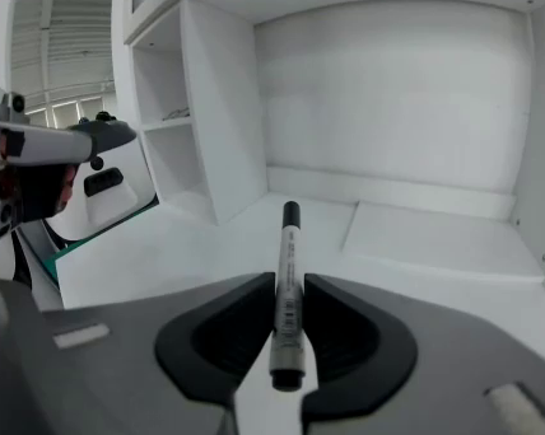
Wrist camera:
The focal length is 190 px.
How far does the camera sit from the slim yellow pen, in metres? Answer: No slim yellow pen in view.
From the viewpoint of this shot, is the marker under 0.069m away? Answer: No.
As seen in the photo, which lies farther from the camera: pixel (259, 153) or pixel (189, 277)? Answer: Pixel (259, 153).
